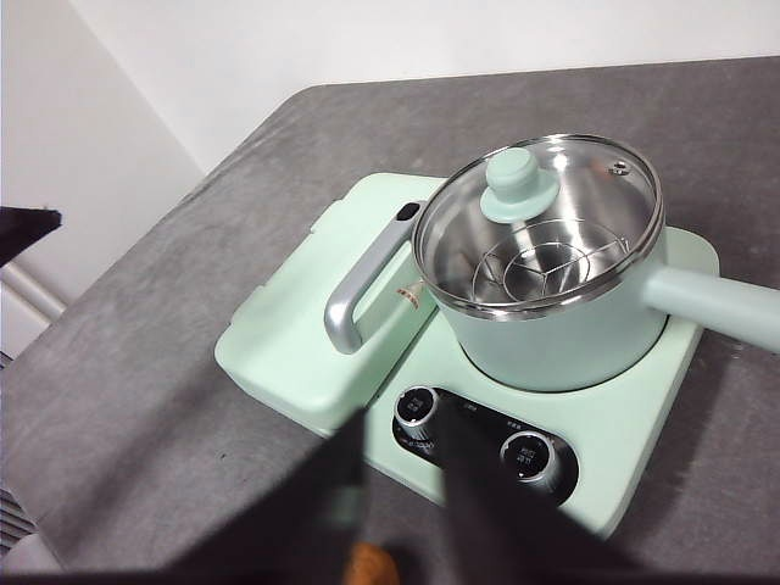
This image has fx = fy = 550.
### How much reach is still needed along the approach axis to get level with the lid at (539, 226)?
9.9 in

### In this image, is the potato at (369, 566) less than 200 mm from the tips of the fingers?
No

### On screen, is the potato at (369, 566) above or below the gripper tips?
Below

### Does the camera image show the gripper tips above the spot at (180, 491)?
Yes

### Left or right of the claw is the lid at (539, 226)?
Right

